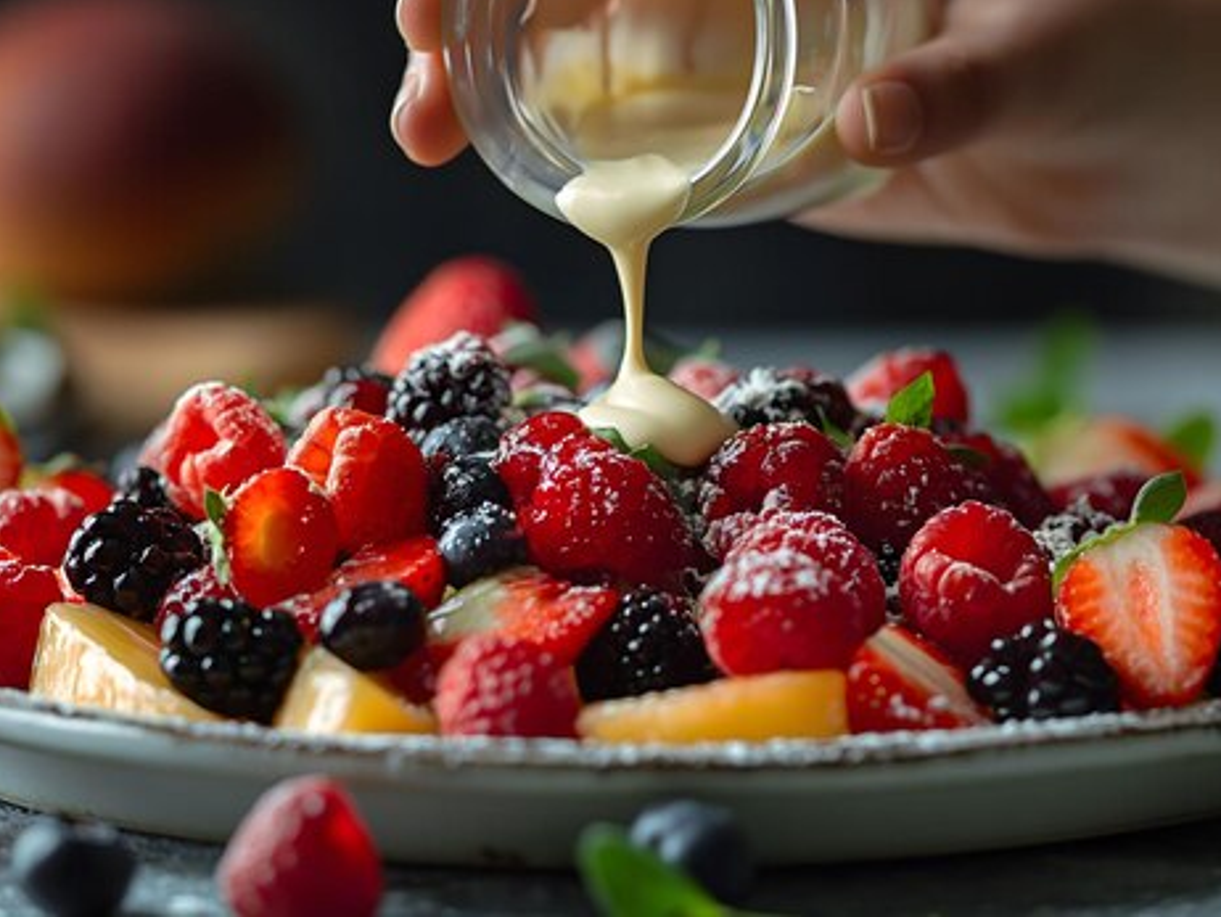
**Planning a pinch grasp: is the raspberry at [606, 519] narrower than the 0.01 metres finger gap?
[A] No [B] Yes**
A

**Check the length of the pineapple chunk at [728, 712].**
0.034 metres

**Looking at the picture, what's the actual width of the blueberry at [373, 624]?**
0.013 metres

